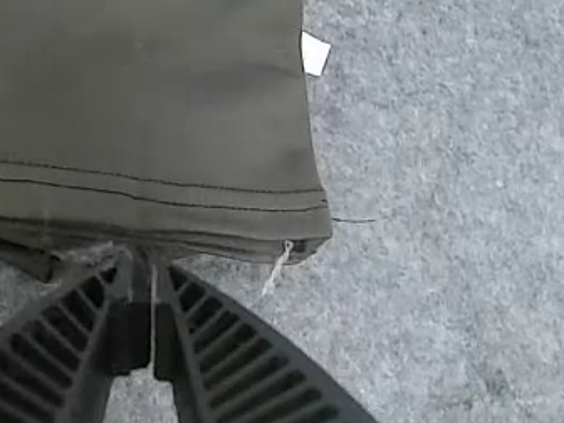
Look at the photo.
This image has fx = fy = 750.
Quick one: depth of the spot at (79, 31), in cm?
About 24 cm.
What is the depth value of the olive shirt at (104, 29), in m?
Its depth is about 0.25 m.
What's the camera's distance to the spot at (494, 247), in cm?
Maybe 36 cm.
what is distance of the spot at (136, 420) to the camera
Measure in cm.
Close to 24 cm.
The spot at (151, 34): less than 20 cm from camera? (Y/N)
N
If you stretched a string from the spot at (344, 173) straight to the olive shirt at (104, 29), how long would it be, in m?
It comes to 0.12 m.
